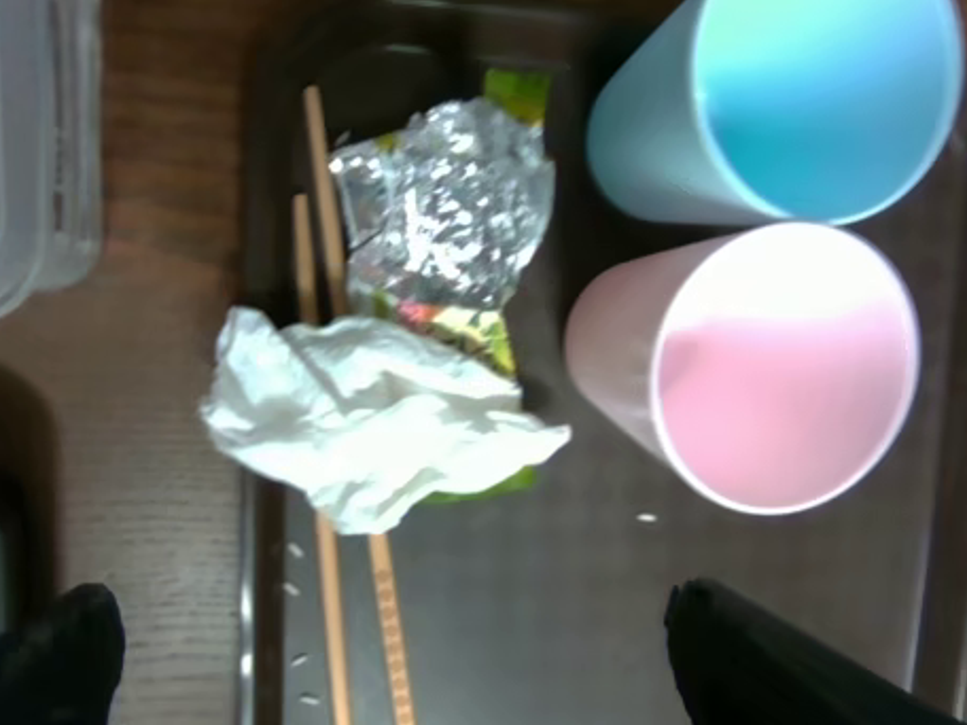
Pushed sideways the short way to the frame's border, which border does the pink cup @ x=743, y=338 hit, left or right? Right.
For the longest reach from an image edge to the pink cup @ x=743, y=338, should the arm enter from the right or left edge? Left.
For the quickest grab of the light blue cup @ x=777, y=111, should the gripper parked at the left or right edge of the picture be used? Right.
